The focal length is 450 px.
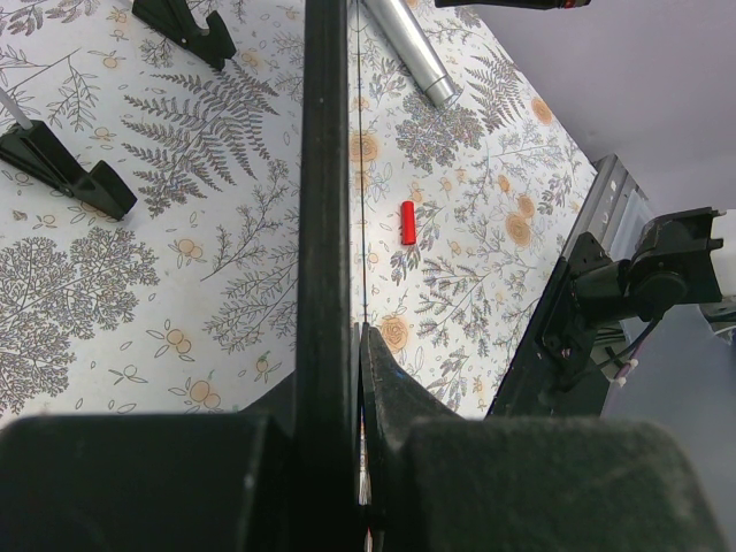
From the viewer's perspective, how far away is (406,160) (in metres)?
0.435

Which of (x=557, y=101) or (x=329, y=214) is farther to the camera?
(x=557, y=101)

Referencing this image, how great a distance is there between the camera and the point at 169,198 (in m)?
0.301

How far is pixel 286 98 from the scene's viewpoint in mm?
379

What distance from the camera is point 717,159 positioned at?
2.002ft

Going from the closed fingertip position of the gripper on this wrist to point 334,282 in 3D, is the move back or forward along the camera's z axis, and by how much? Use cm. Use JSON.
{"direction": "back", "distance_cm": 8.5}

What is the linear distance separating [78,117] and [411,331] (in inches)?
11.09

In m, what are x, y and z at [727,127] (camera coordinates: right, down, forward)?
(0.480, -0.199, 0.581)

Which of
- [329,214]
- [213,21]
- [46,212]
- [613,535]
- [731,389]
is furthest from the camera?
[731,389]

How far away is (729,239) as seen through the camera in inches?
14.97

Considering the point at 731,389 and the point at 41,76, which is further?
the point at 731,389

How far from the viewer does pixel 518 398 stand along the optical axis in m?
0.420

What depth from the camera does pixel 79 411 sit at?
240mm

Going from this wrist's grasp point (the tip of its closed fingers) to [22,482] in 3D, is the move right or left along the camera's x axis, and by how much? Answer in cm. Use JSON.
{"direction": "left", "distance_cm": 2.2}

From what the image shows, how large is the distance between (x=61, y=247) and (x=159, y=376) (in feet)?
0.306

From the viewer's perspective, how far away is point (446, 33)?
54.0 cm

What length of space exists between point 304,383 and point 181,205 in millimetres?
276

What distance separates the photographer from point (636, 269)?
1.400 ft

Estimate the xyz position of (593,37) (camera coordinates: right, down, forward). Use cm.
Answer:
(31.2, -32.2, 59.1)

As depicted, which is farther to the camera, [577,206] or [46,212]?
[577,206]

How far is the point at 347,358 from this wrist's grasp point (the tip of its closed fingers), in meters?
0.087

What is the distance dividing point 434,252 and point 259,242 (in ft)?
0.555

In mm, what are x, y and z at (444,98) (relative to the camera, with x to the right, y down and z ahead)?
(89, -188, 465)

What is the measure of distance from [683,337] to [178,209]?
0.683 metres

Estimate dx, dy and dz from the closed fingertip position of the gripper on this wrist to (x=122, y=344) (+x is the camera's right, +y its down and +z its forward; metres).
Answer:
(-0.136, 0.019, 0.111)

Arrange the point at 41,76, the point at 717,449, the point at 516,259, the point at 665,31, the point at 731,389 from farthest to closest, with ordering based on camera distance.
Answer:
the point at 731,389 → the point at 717,449 → the point at 665,31 → the point at 516,259 → the point at 41,76

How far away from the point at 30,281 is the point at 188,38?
205 mm
